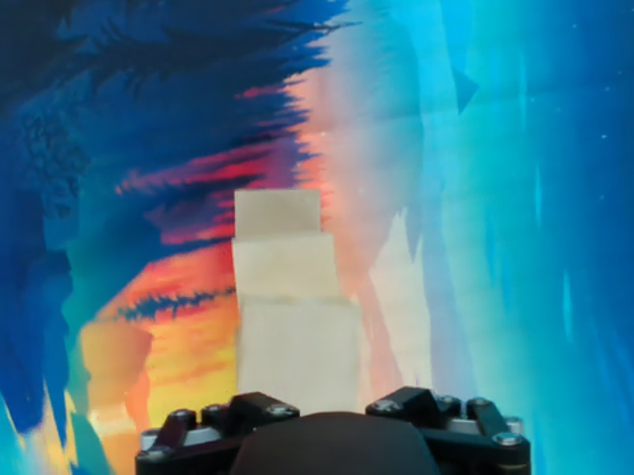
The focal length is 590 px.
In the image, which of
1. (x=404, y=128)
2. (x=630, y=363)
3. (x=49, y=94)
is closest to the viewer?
(x=49, y=94)

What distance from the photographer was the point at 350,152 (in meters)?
0.479

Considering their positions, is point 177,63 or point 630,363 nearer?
point 177,63

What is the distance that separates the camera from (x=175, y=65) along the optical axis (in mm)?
456

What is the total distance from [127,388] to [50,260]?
0.368 ft

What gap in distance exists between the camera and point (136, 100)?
0.453m

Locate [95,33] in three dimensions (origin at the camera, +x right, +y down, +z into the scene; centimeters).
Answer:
(-16.2, -15.0, 44.8)

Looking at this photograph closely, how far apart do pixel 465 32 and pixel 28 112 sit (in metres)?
0.342

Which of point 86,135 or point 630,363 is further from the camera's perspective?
point 630,363

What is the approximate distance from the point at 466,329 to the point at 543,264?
0.286ft

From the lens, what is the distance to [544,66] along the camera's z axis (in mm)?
498

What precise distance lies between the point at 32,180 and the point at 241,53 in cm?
18.0

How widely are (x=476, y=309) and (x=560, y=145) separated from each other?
0.157 metres

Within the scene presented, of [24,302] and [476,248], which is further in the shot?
[476,248]

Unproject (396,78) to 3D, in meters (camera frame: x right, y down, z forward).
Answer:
(0.064, -0.128, 0.481)

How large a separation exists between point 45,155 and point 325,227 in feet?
0.703

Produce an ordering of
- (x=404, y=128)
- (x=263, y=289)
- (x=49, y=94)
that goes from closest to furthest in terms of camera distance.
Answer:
(x=263, y=289), (x=49, y=94), (x=404, y=128)

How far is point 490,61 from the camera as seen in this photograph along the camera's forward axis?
49.2 cm

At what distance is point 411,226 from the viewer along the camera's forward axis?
1.606 feet

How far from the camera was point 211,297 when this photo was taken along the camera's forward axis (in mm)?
469

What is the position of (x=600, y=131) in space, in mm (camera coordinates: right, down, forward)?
(244, -91, 509)

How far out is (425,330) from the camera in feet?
1.627

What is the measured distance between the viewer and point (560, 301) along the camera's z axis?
0.512 metres
